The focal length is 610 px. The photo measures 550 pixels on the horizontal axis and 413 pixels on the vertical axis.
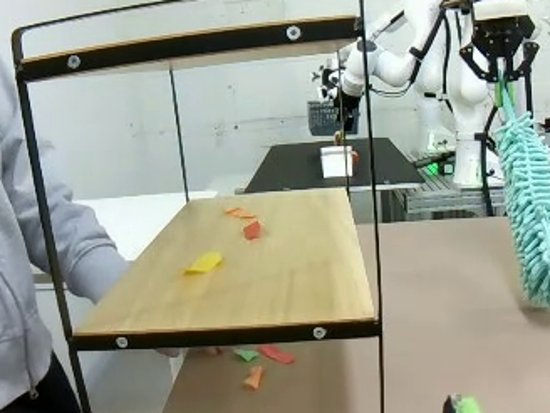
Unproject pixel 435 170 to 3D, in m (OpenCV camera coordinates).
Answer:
(0.633, -0.145, 2.344)

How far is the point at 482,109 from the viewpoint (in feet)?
6.579

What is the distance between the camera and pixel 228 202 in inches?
28.21

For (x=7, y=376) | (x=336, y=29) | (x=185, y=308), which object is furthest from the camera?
(x=7, y=376)

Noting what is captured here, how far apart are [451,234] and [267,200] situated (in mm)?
485

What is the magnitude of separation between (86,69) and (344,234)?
28.7 centimetres

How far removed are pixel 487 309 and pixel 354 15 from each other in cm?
52.7

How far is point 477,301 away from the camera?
2.515ft

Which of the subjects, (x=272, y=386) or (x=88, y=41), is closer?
(x=88, y=41)

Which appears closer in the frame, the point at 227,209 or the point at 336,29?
the point at 336,29

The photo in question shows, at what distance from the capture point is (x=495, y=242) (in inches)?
39.10

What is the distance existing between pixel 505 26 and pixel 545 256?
0.364 metres

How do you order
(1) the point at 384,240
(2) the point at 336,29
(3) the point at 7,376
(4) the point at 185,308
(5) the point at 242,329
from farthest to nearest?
1. (1) the point at 384,240
2. (3) the point at 7,376
3. (4) the point at 185,308
4. (5) the point at 242,329
5. (2) the point at 336,29

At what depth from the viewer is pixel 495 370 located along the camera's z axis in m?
0.590

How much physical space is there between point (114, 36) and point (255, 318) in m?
0.194

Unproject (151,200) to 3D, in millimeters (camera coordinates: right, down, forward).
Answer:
(-323, -17, 1574)

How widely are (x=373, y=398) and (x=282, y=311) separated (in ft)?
0.763

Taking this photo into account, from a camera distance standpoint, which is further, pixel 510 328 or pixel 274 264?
pixel 510 328

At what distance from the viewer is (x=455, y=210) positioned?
199.1 centimetres

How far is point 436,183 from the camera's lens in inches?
84.58

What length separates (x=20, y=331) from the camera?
0.604m

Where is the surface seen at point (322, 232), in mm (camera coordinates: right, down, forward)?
(44, 24, 557)

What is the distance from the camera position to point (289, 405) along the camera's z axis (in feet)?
1.860
